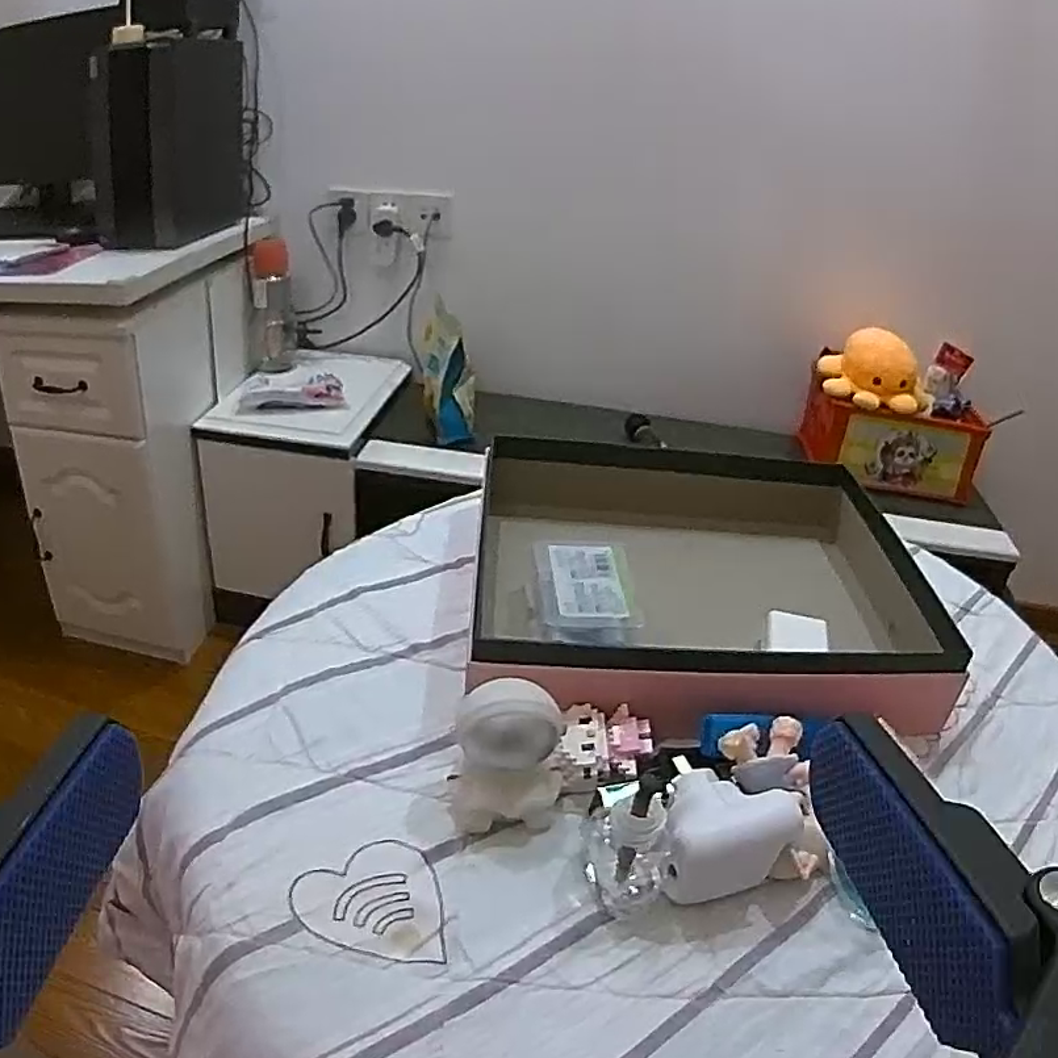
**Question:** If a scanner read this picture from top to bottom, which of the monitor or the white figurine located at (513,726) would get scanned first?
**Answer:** the monitor

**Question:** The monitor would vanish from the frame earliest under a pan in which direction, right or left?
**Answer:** right

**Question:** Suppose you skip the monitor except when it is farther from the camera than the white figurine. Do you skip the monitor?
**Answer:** no

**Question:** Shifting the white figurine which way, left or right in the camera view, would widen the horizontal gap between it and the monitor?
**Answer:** right

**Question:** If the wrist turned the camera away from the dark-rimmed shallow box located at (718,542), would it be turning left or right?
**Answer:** left

